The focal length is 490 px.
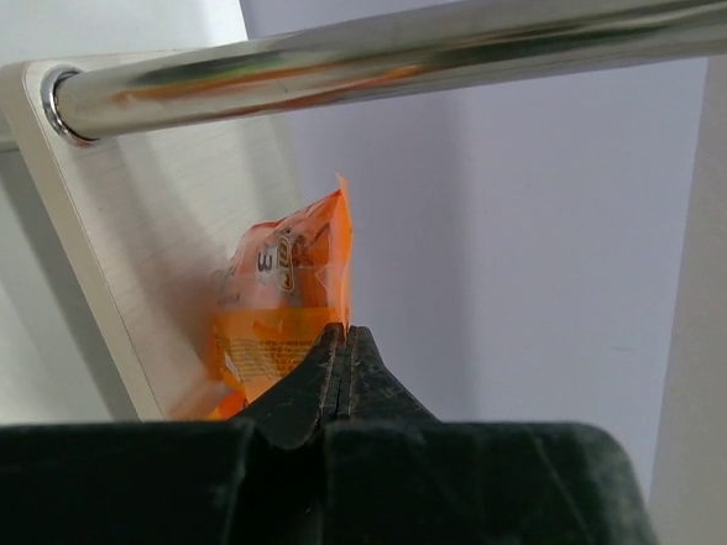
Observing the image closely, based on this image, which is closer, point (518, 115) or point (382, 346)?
point (518, 115)

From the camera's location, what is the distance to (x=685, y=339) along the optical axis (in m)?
0.442

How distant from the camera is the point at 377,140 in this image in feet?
1.516

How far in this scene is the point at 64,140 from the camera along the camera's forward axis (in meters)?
0.194

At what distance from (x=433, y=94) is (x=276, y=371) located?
1.106 ft

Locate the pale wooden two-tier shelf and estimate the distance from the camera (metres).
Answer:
[153,228], 0.240 metres

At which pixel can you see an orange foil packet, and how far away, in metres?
[283, 308], 0.166 metres

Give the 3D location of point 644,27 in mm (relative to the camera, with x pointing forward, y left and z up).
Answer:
(124, -72, 63)

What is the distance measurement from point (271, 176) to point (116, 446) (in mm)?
329

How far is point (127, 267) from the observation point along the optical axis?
0.736 feet

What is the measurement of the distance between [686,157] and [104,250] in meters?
0.415

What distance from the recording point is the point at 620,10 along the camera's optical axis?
125mm

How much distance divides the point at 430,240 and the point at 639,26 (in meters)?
0.367

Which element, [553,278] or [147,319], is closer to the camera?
[147,319]

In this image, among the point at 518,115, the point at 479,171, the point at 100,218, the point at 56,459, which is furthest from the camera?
the point at 479,171

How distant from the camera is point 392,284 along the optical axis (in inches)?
20.71

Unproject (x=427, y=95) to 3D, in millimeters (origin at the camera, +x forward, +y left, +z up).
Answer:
(432, -57, 157)

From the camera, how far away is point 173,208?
0.831 ft

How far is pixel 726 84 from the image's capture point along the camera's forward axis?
0.351 meters
